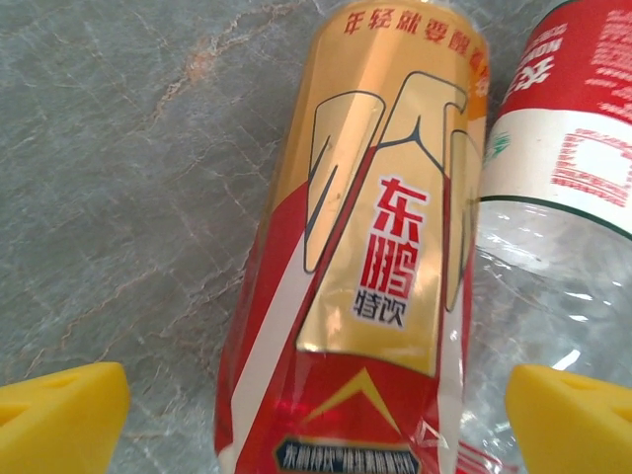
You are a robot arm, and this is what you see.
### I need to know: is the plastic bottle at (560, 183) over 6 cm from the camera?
yep

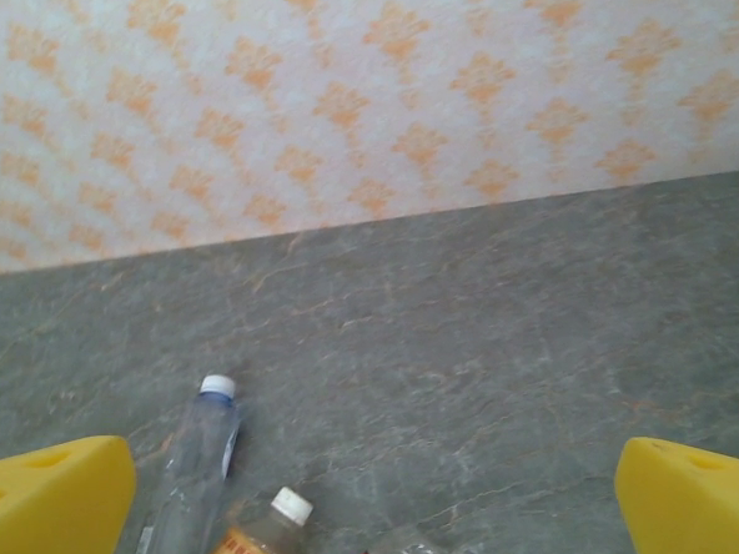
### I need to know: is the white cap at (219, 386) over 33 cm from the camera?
yep

